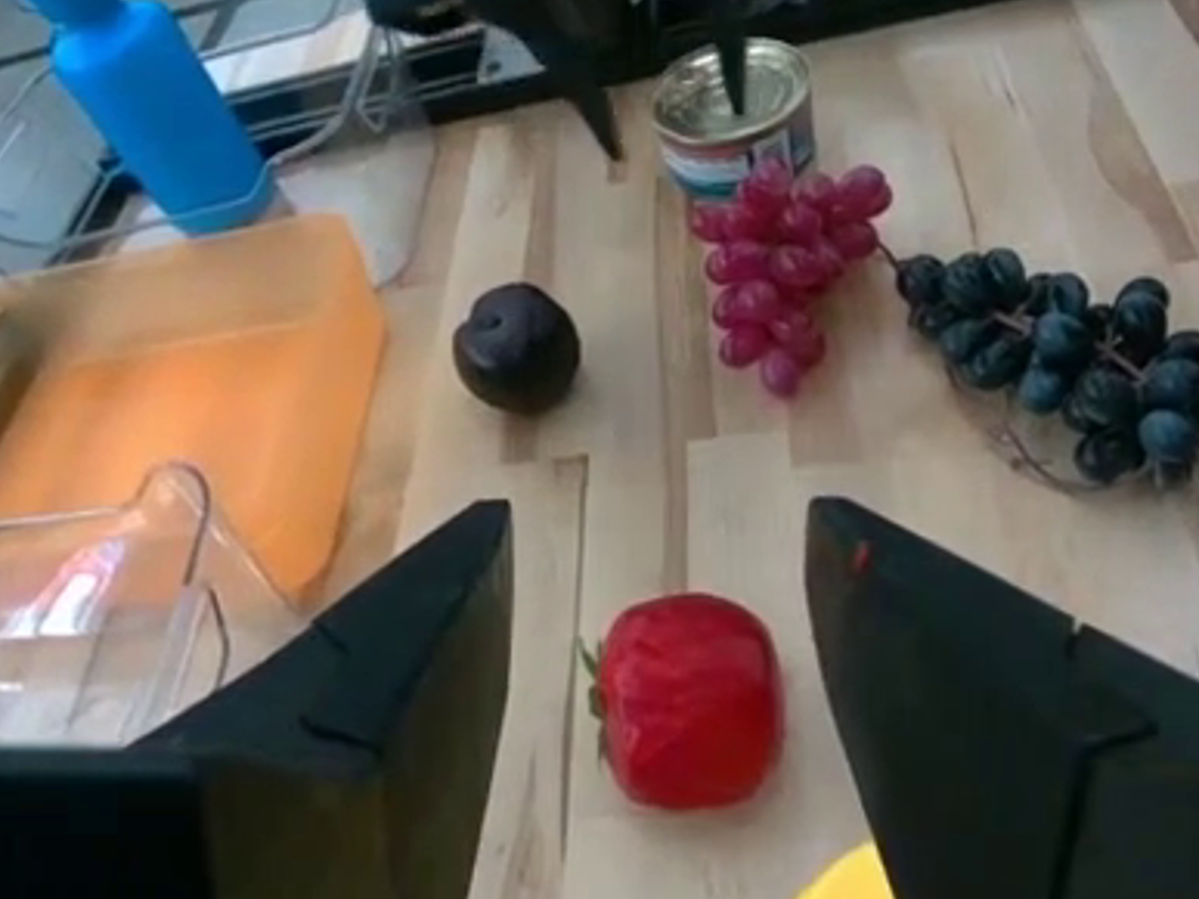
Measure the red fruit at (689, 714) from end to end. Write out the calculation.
Real size ~ 6.6 cm
Endpoints: (689, 593), (689, 810)
Size in the image = 810 - 593 = 217 px
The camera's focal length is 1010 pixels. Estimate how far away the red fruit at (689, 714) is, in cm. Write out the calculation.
Distance = focal length * real size / size in the image = 1010 * 6.6 / 217 = 30.7 cm
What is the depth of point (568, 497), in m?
0.44
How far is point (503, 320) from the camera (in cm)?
45.0
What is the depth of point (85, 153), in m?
0.69
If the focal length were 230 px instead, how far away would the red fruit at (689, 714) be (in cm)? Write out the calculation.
Distance = focal length * real size / size in the image = 230 * 6.6 / 217 = 7.0 cm
